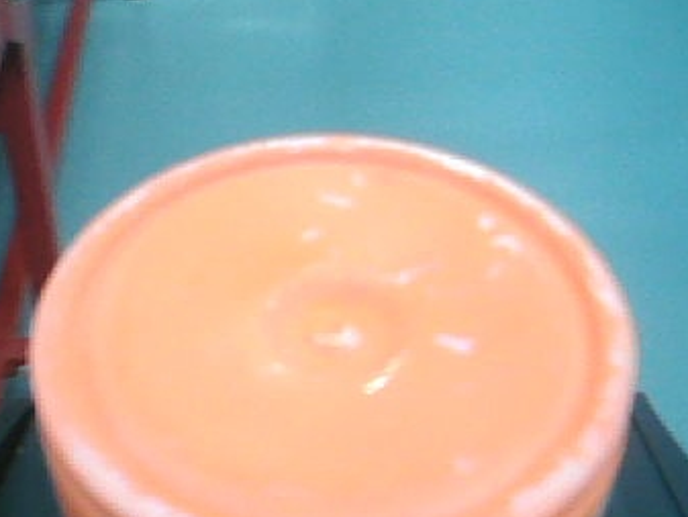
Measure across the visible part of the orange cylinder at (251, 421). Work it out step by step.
True size ≈ 4.8 cm
Edges: (37, 421), (629, 421)
Size in pixels = 629 − 37 = 592 px
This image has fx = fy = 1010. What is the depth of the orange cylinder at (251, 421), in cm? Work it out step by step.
Depth = focal length × true size / size in pixels = 1010 × 4.8 / 592 = 8.2 cm
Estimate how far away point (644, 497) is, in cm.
9.4
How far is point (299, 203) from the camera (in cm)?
10.0
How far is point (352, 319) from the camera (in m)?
0.091
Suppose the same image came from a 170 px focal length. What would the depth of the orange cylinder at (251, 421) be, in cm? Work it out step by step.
Depth = focal length × true size / size in pixels = 170 × 4.8 / 592 = 1.4 cm
